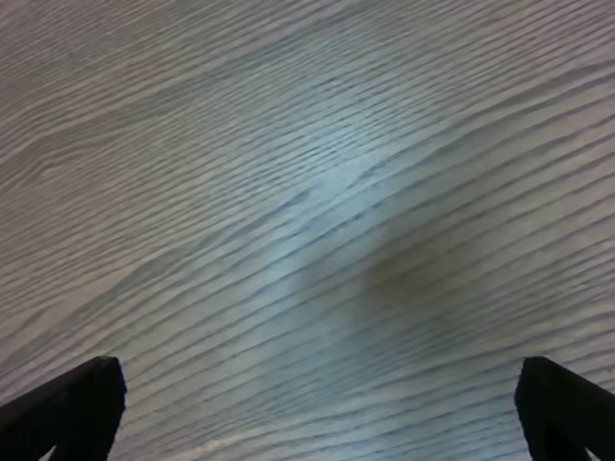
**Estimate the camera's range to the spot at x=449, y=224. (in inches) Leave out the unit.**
9.3

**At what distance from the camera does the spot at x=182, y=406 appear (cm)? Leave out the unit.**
26.4

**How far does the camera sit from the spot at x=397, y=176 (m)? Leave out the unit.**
0.239

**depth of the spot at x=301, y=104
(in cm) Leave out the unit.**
24.6

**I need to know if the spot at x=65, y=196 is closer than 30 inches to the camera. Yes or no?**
Yes.

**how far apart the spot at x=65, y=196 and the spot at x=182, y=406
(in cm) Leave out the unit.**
15.5

